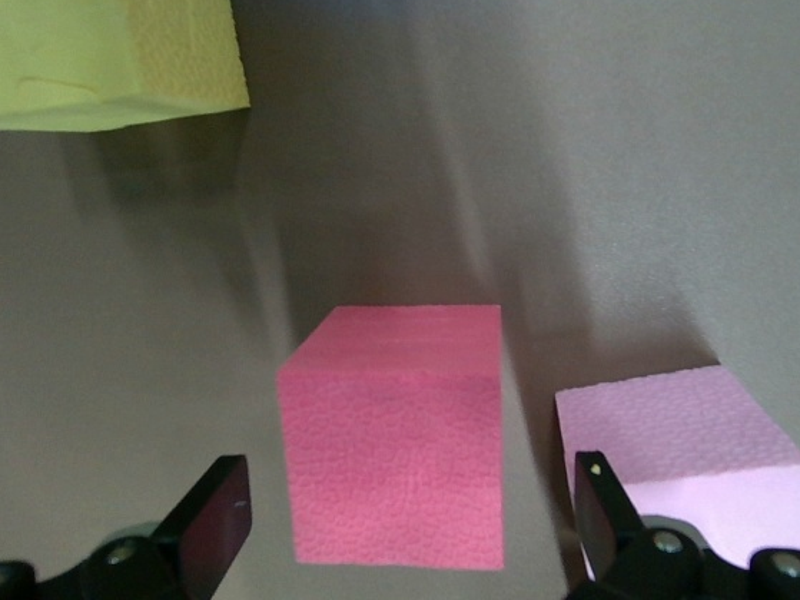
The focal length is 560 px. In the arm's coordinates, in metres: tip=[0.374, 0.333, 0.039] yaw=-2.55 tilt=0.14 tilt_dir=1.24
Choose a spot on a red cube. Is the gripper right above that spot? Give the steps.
Red cube: pixel (392, 434)
Where the gripper would land: (413, 460)
Offset right in the image: about 0.000 m
Offset up in the image: about 0.022 m
Image right, in the arm's axes = (cos(yaw), sin(yaw)) = (cos(-2.55), sin(-2.55)) = (-0.830, -0.558)
Image up, in the arm's axes = (-sin(yaw), cos(yaw)) = (0.558, -0.830)
Move = offset right * image right + offset up * image up = 0.000 * (-0.830, -0.558) + 0.022 * (0.558, -0.830) = (0.012, -0.018) m
Target = tip + move = (0.374, 0.333) + (0.012, -0.018) = (0.386, 0.315) m
Length of the move = sqrt(0.012^2 + (-0.018)^2) = 0.022 m
Lined up (within 0.02 m)? 0.022 >= 0.02, so no
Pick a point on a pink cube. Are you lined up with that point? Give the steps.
Pink cube: pixel (684, 450)
Where the gripper would land: (413, 460)
Offset right in the image: about 0.076 m
Offset up in the image: about 0.009 m
Image right, in the arm's axes = (cos(yaw), sin(yaw)) = (cos(-2.55), sin(-2.55)) = (-0.830, -0.558)
Image up, in the arm's axes = (-sin(yaw), cos(yaw)) = (0.558, -0.830)
Move = offset right * image right + offset up * image up = 0.076 * (-0.830, -0.558) + 0.009 * (0.558, -0.830) = (-0.058, -0.050) m
Target = tip + move = (0.374, 0.333) + (-0.058, -0.050) = (0.316, 0.283) m
Length of the move = sqrt((-0.058)^2 + (-0.050)^2) = 0.077 m
Lined up (within 0.02 m)? 0.077 >= 0.02, so no
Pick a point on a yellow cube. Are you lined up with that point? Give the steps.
Yellow cube: pixel (110, 20)
Where the gripper would land: (413, 460)
Offset right in the image: about -0.068 m
Offset up in the image: about 0.121 m
Image right, in the arm's axes = (cos(yaw), sin(yaw)) = (cos(-2.55), sin(-2.55)) = (-0.830, -0.558)
Image up, in the arm's axes = (-sin(yaw), cos(yaw)) = (0.558, -0.830)
Move = offset right * image right + offset up * image up = -0.068 * (-0.830, -0.558) + 0.121 * (0.558, -0.830) = (0.124, -0.062) m
Target = tip + move = (0.374, 0.333) + (0.124, -0.062) = (0.498, 0.271) m
Length of the move = sqrt(0.124^2 + (-0.062)^2) = 0.139 m
Lined up (within 0.02 m)? 0.139 >= 0.02, so no
